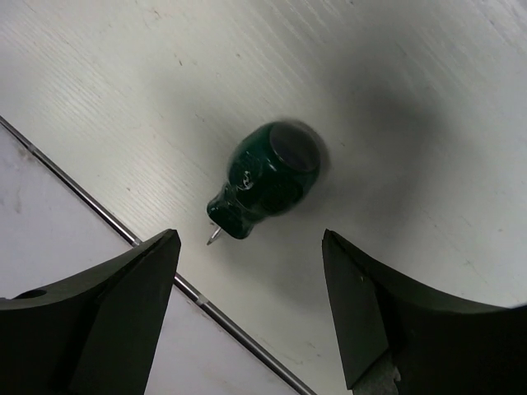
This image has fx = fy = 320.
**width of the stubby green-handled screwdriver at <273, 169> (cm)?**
For the stubby green-handled screwdriver at <273, 169>, the width is 3.0 centimetres.

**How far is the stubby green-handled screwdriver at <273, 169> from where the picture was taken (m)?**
In camera coordinates, the stubby green-handled screwdriver at <273, 169> has a depth of 0.116 metres.

